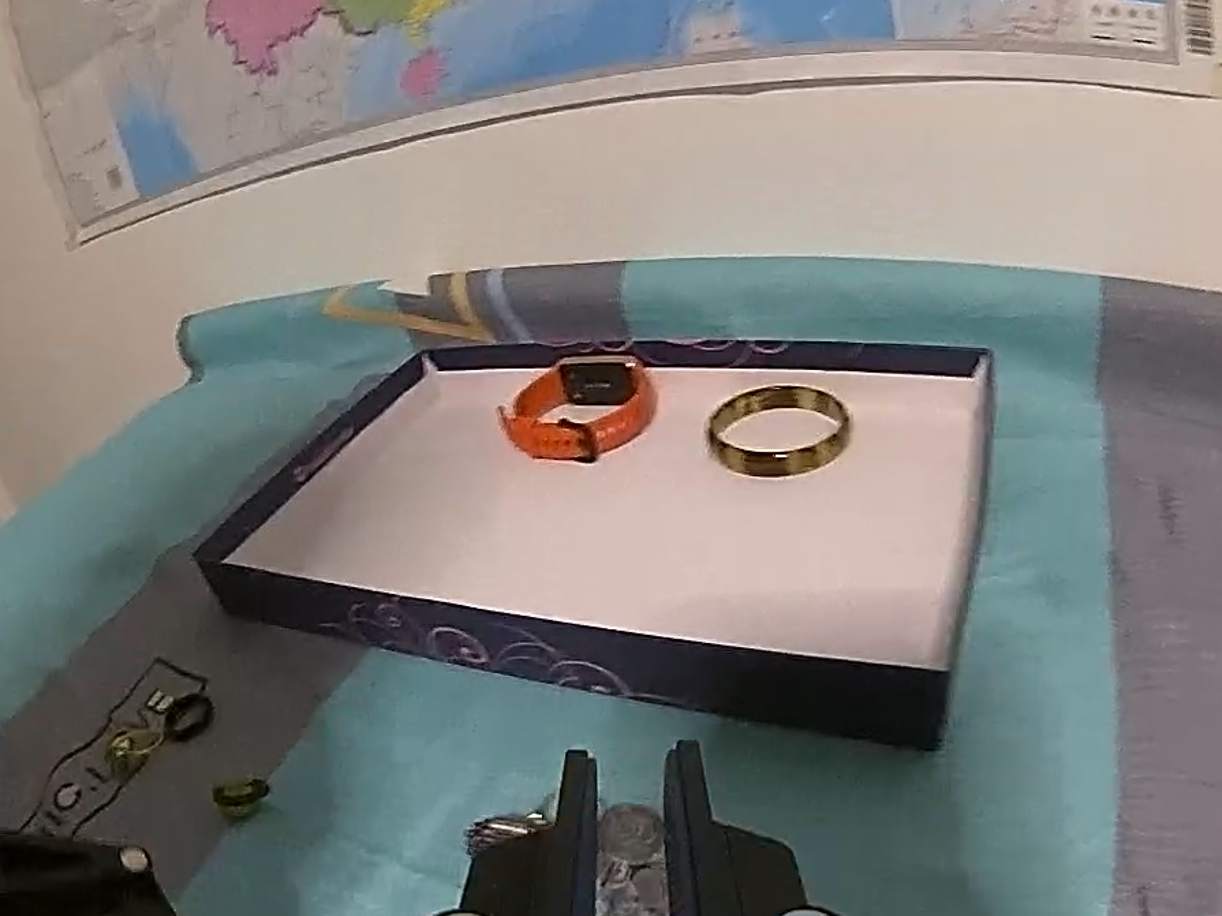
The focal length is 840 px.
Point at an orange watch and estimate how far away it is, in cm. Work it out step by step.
Pixel: (615, 385)
Edges: (520, 449), (643, 370)
Size in pixels = sqrt((643 - 520)^2 + (449 - 370)^2) = 146 px
True size ≈ 7.0 cm
Distance = focal length * true size / size in pixels = 840 * 7.0 / 146 = 40.3 cm
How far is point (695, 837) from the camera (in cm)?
10.0
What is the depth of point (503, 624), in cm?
25.5
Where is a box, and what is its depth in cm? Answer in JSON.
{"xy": [645, 569], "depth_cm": 30.2}
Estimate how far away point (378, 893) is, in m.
0.216
